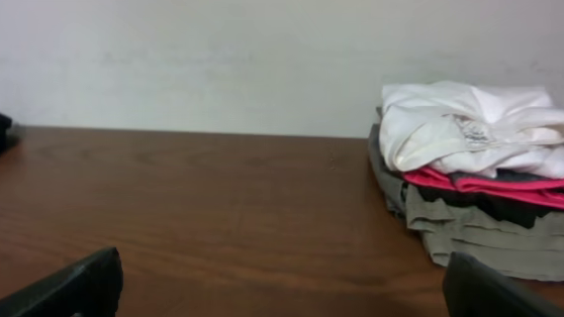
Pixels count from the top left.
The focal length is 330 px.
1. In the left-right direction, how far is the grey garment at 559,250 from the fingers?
right 26.6cm
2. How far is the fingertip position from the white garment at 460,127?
34.6cm
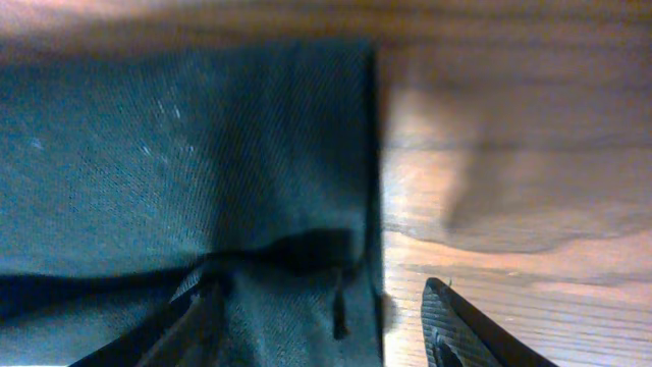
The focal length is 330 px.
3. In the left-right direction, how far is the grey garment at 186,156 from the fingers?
left 4.1cm
